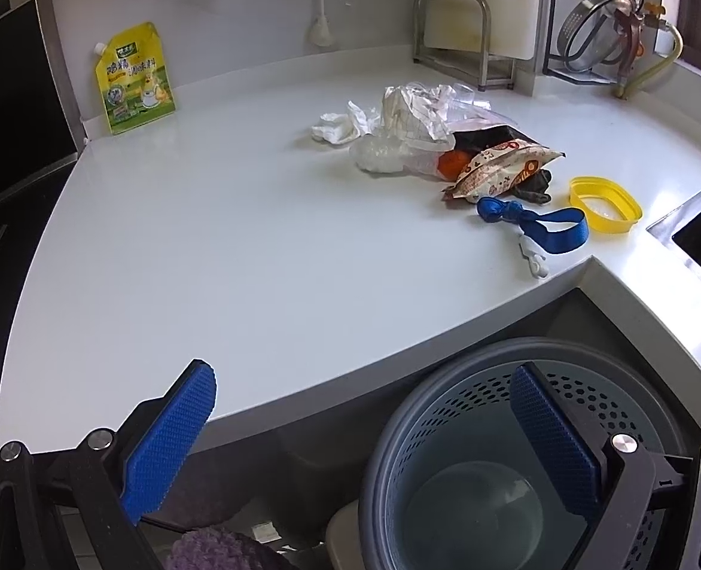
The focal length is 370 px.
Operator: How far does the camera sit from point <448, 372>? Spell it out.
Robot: twenty-seven centimetres
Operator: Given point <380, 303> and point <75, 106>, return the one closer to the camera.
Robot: point <380, 303>
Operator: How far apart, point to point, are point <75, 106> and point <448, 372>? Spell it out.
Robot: sixty-nine centimetres
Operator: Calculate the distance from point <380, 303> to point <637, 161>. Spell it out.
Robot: forty-three centimetres
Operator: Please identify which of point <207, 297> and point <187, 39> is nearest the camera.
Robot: point <207, 297>
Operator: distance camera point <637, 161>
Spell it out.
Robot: thirty-six centimetres
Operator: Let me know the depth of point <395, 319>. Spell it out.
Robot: twenty-two centimetres
